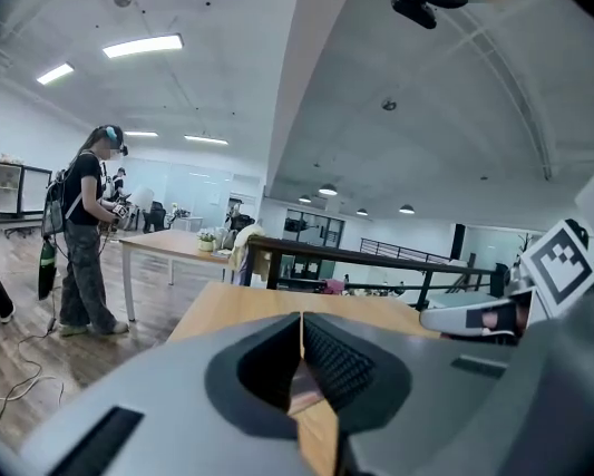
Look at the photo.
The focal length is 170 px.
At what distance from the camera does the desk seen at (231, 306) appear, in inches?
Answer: about 25.1 inches
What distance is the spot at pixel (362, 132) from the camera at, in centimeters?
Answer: about 315.5 centimeters
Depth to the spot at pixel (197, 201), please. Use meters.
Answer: about 4.639 meters
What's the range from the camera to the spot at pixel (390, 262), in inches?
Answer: about 44.7 inches
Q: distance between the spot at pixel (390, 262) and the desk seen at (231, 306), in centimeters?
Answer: about 107.7 centimeters
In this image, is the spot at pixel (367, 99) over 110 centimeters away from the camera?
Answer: yes
